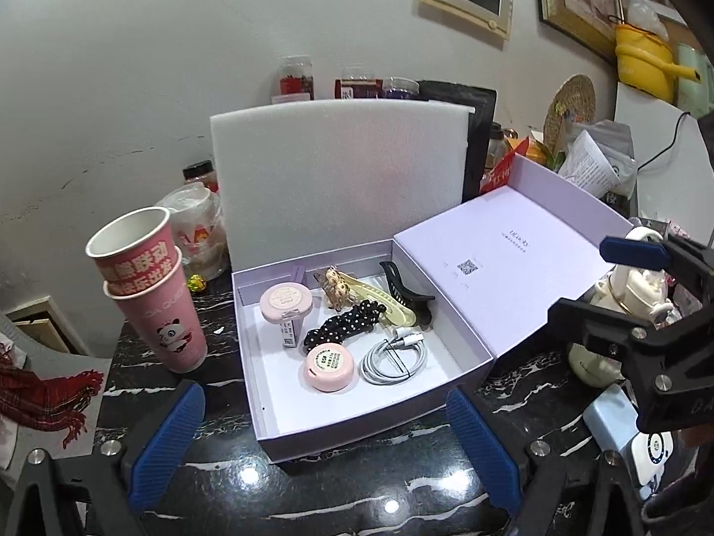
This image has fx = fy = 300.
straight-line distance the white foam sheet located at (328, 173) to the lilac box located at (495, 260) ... 23 cm
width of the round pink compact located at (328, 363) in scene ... 5 cm
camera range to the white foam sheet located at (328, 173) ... 36 cm
